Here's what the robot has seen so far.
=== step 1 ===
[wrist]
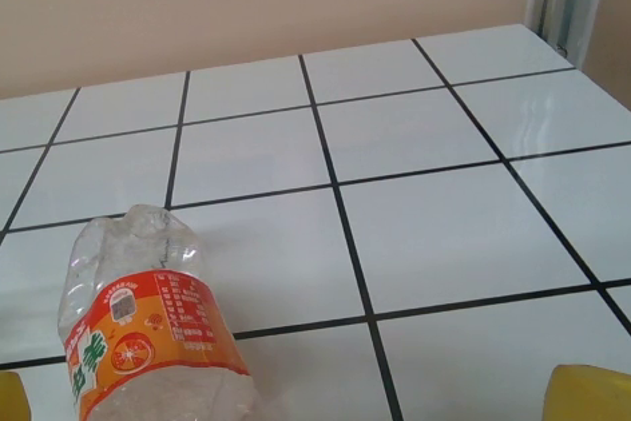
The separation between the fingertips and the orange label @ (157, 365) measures 8 cm.
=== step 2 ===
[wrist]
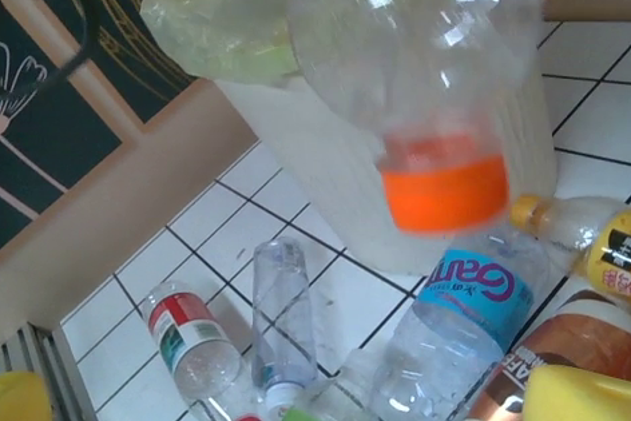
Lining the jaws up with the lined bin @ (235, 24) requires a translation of 2 cm left and 3 cm up.
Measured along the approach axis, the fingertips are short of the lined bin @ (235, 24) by 25 cm.
